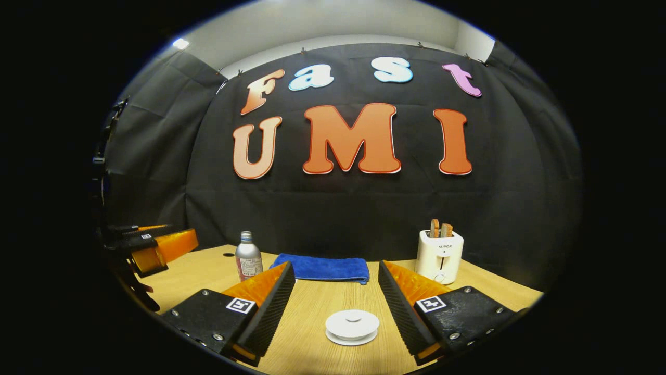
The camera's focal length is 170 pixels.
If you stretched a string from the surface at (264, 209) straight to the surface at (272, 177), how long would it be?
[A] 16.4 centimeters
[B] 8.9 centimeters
A
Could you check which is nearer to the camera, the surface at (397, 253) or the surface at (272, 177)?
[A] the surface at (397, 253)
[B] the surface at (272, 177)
A
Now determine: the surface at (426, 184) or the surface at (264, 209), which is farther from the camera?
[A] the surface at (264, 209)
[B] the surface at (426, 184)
A
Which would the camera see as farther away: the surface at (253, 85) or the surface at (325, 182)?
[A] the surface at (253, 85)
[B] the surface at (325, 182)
A
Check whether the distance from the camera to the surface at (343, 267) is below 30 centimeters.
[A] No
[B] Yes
A
